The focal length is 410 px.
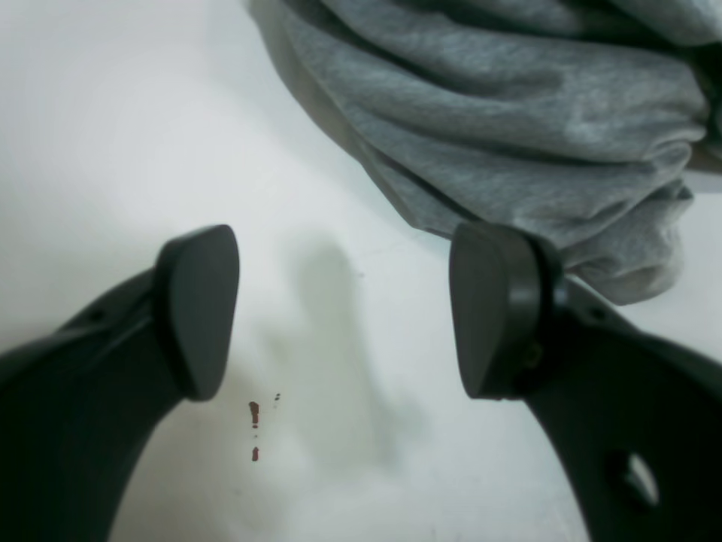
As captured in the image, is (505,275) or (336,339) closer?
(505,275)

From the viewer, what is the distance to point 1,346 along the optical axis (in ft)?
0.60

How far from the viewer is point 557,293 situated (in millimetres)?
75

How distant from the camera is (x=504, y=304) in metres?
0.08

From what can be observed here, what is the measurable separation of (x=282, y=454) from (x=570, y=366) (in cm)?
12.9

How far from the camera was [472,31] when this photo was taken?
166 mm

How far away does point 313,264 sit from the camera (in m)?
0.19

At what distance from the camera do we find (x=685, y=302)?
188mm

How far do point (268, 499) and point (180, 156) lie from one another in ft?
0.57

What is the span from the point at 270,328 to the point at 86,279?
0.10 meters

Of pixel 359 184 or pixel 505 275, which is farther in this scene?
pixel 359 184

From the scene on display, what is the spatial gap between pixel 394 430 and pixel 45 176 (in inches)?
8.74

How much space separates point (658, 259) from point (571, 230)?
0.127ft

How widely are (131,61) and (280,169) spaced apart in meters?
0.12

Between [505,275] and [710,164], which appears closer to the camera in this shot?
[505,275]

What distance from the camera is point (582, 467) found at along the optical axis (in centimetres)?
7.5

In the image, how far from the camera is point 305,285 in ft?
0.63

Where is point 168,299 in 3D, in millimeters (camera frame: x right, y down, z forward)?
(-36, 5, 75)

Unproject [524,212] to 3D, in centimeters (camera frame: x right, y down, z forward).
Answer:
(6.7, -2.4, 17.0)

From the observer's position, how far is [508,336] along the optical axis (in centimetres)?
7.7

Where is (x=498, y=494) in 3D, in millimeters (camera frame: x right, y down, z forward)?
(54, 89, 161)
